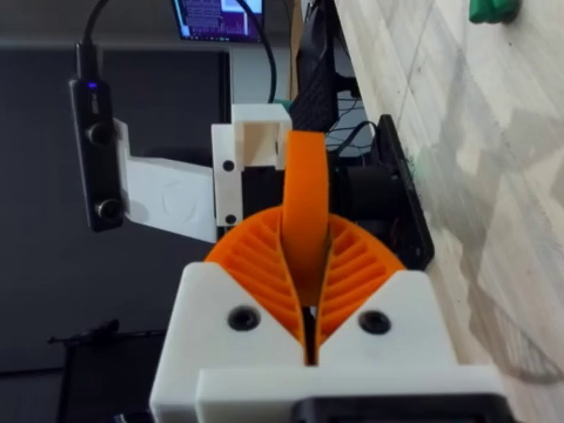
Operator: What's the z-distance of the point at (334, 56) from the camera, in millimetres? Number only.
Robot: 1003
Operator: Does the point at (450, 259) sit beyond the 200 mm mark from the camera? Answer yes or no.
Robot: Yes
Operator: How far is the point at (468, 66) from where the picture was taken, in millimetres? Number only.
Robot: 341
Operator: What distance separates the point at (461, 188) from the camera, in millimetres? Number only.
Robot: 362
